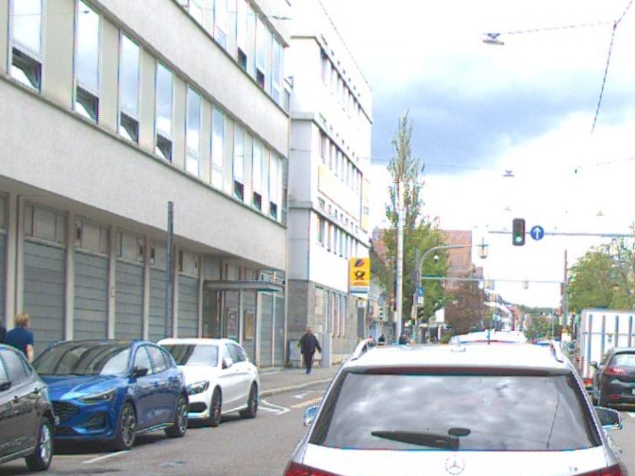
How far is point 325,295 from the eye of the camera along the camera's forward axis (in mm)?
69131

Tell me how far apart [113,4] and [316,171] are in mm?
32815

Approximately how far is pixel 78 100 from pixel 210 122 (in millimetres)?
12937

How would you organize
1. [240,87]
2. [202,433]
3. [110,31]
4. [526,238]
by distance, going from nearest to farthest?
[202,433], [110,31], [240,87], [526,238]

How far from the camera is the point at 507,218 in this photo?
6034 centimetres

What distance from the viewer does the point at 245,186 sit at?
50.1 meters

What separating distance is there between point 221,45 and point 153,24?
7.76 metres

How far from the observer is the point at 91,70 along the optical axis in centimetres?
3379

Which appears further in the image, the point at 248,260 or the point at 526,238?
the point at 526,238

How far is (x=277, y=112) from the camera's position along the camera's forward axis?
5535 centimetres

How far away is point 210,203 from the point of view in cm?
4363

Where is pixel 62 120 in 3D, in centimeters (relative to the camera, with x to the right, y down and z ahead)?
(-475, -210, 2993)

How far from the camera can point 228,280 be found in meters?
47.7

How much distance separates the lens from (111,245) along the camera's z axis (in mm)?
37101

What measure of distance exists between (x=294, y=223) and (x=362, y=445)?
57.6 meters

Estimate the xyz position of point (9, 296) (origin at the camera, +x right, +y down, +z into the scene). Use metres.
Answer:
(-5.78, 1.09, 29.98)

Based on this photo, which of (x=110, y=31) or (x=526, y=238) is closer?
(x=110, y=31)

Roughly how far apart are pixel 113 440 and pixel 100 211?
12647mm

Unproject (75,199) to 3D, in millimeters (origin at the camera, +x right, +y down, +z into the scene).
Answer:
(-4674, -705, 30914)

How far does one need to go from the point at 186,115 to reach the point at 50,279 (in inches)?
387

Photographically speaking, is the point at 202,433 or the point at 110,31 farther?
the point at 110,31

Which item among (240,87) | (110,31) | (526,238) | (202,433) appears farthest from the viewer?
(526,238)

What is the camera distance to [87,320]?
116 feet
